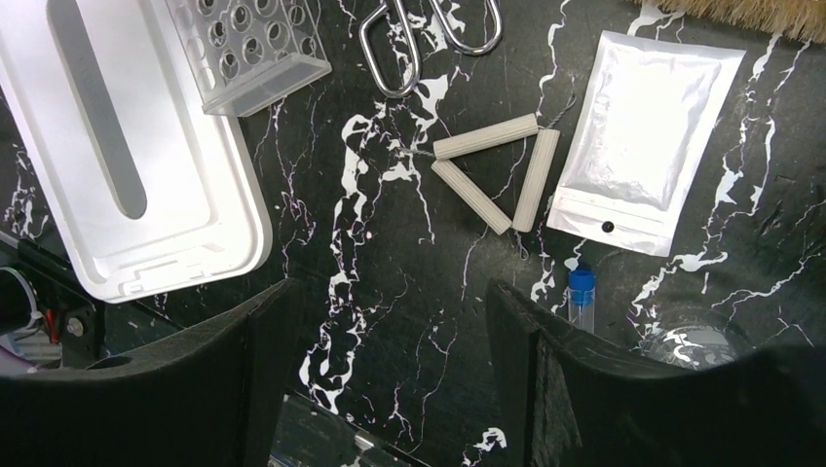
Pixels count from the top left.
1. If you cut the photo vertically between the white pouch at pixel (647, 136) and the white triangle at pixel (492, 179), would the white triangle at pixel (492, 179) be on the right-hand piece?
No
2. To slide the white triangle at pixel (492, 179) until it touches the white pouch at pixel (647, 136), which way, right or left, must the white triangle at pixel (492, 179) be pushed as seen in the image?
Right
